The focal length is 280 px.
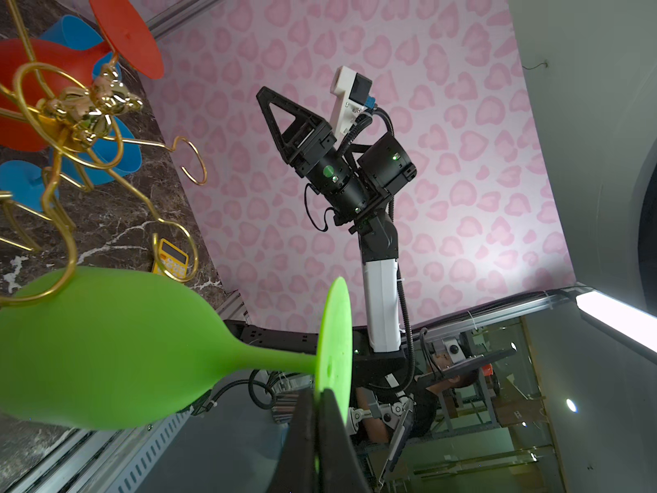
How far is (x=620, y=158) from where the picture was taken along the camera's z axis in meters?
1.790

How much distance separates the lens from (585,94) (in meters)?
1.847

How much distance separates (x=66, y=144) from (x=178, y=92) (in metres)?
0.765

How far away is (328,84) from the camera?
752mm

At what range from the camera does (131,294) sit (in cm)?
12.8

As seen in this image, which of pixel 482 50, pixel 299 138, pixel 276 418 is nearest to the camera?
pixel 299 138

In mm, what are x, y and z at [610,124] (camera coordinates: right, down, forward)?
(1706, -692, 1770)

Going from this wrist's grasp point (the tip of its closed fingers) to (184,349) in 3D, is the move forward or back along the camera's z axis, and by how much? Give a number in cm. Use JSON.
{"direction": "forward", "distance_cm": 3.1}

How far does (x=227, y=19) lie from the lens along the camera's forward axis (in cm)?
73.6

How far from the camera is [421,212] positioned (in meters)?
0.798

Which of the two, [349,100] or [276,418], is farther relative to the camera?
[276,418]

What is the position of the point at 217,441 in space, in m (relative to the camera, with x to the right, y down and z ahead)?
(-0.247, 0.403, 0.598)

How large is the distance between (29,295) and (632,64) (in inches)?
96.53

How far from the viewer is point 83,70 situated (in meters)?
0.248

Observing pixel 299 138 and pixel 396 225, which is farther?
pixel 396 225

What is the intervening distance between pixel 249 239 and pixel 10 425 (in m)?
0.608

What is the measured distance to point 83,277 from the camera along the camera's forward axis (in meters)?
0.131

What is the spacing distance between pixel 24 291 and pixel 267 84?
2.564 ft

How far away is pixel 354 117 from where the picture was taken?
38.6 centimetres

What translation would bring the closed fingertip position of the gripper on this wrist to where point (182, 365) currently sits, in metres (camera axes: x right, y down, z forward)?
(-0.061, 0.000, 0.029)

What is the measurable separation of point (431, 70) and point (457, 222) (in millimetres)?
380

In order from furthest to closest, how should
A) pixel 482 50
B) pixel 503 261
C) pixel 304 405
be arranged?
1. pixel 503 261
2. pixel 482 50
3. pixel 304 405

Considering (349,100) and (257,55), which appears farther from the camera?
(257,55)

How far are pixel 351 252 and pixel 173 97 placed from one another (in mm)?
680

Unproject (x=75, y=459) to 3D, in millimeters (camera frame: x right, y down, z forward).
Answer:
(-340, 267, 350)

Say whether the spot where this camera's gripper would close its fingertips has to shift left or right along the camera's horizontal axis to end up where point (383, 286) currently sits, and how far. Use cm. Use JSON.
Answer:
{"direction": "right", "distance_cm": 9.4}

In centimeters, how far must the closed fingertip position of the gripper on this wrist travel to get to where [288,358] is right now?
3.4
